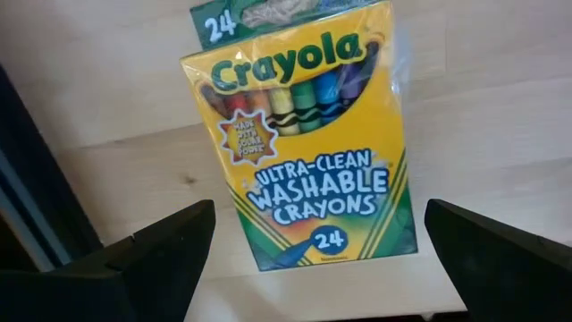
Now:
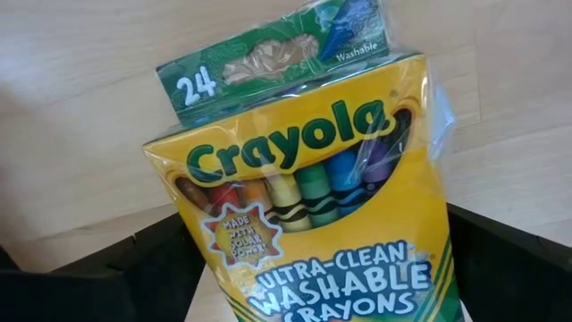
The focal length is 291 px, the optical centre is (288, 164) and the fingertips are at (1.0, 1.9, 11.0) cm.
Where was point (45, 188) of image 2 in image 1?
[91, 103]
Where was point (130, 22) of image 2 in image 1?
out of view
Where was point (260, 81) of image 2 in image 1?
[270, 26]
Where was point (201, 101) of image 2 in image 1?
[223, 39]
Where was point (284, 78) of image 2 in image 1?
[288, 20]
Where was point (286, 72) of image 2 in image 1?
[290, 16]
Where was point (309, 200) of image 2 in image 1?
[300, 110]
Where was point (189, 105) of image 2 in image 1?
[213, 41]
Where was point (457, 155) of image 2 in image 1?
[424, 102]
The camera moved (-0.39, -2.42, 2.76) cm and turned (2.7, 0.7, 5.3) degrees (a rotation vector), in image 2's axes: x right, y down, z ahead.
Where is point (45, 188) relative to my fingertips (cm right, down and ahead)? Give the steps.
Match in image 1: (91, 103)
Lens distortion: small
Corrected for the turn = (91, 103) rotated by (-2.7, -0.7, -5.3) degrees = (83, 135)
Disparity in y = 135 − 188 = -53 px
Pixels from centre = 135 − 164 = -29 px
Depth = (focal length × move down − pixels from centre × move ahead) / disparity = (291 × (-2.42) − (-29) × 2.76) / (-53) = (-704.22 − (-80.04)) / (-53) = -624.18 / (-53) = 11.8 cm
Right of the camera = (x − centre x) × depth / focal length = (45 − 288) × 11.8 / 291 = -9.9 cm
Down from the camera = (y − centre y) × depth / focal length = (188 − 164) × 11.8 / 291 = 1.0 cm
From the fingertips = (right, down, depth) − fingertips = (-9.9, 1.0, 11.8) − (1.0, 1.9, 11.0) = (-10.9, -0.9, 0.8) cm
Between the fingers? no
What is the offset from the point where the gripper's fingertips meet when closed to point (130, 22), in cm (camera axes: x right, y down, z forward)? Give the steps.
Match in image 1: out of view, so can't triangulate
Depth ≈ 9.2 cm
Right of the camera = (x − centre x) × depth / focal length = (130 − 288) × 9.2 / 291 = -5.0 cm
Down from the camera = (y − centre y) × depth / focal length = (22 − 164) × 9.2 / 291 = -4.5 cm
From the fingertips = (right, down, depth) − fingertips = (-5.0, -4.5, 9.2) − (1.0, 1.9, 11.0) = (-6.0, -6.4, -1.8) cm
Between the fingers? no
